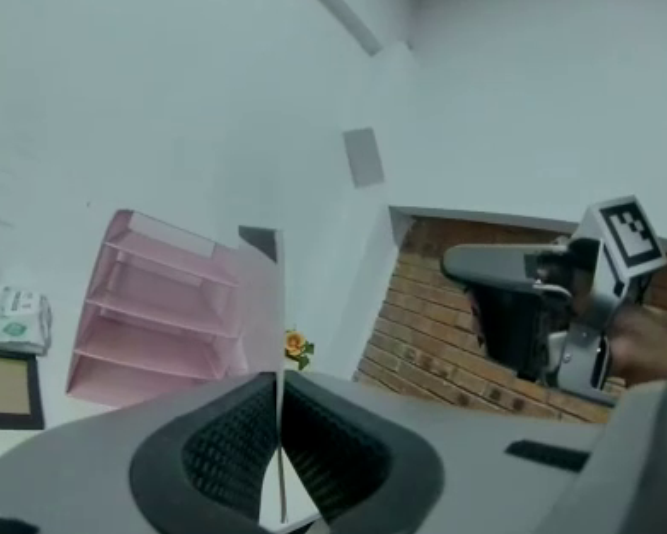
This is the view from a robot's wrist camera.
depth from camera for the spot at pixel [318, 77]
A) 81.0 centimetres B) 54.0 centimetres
A)
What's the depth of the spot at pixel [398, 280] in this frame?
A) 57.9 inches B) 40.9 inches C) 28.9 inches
B)
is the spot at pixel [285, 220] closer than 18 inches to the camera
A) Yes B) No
B)
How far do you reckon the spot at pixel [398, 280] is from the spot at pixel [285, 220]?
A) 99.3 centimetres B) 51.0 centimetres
B)
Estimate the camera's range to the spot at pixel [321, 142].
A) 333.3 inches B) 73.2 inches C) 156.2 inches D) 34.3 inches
D)
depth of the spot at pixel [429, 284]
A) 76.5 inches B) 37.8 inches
B)
